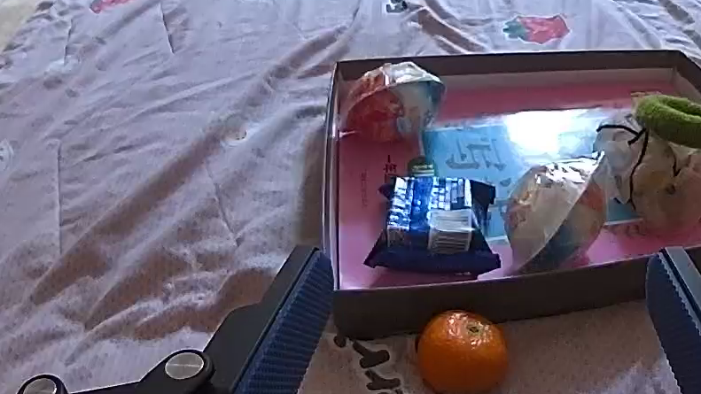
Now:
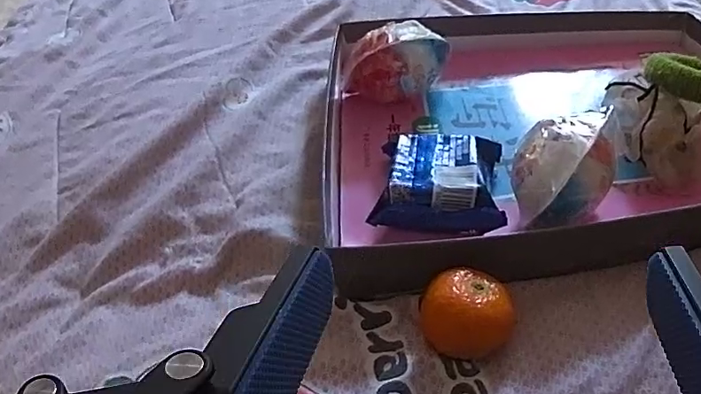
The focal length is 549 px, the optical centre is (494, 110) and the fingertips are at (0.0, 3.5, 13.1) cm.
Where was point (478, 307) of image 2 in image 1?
[473, 348]
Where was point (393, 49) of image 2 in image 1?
[390, 91]
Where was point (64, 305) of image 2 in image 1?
[68, 337]
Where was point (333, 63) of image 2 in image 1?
[330, 101]
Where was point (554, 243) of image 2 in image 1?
[546, 285]
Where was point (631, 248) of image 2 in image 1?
[621, 290]
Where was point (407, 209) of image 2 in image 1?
[404, 252]
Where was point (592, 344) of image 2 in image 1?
[582, 383]
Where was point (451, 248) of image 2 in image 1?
[447, 291]
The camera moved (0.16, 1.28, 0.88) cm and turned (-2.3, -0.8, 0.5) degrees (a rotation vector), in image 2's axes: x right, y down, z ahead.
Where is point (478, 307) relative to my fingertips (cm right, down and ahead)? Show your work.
Same point in image 1: (473, 348)
Lens distortion: too large to triangulate
Depth by eye ≈ 21.5 cm
Right of the camera ≈ -0.7 cm
Down from the camera ≈ 8.1 cm
Offset = (right, down, depth) − fingertips = (-0.7, 8.1, 21.5) − (0.0, 3.5, 13.1) = (-0.7, 4.6, 8.4) cm
Would the fingertips close on that exact spot? no
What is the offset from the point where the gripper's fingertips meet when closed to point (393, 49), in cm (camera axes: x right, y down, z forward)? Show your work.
Same point in image 1: (390, 91)
Lens distortion: small
Without the rotation = (390, 91) rotated by (2.3, 0.8, -0.5) degrees = (397, 70)
Disparity in y = 70 − 49 = 21 px
Pixels from centre = 70 − 110 = -40 px
Depth = (focal length × move down − pixels from centre × move ahead) ÷ disparity = (549 × 1.28 − (-40) × 0.88) ÷ 21 = (702.72 − (-35.2)) ÷ 21 = 737.92 ÷ 21 = 35.1 cm
Right of the camera ≈ -6.6 cm
Down from the camera ≈ -4.0 cm
Offset = (right, down, depth) − fingertips = (-6.6, -4.0, 35.1) − (0.0, 3.5, 13.1) = (-6.6, -7.5, 22.0) cm
Would the fingertips close on that exact spot? no
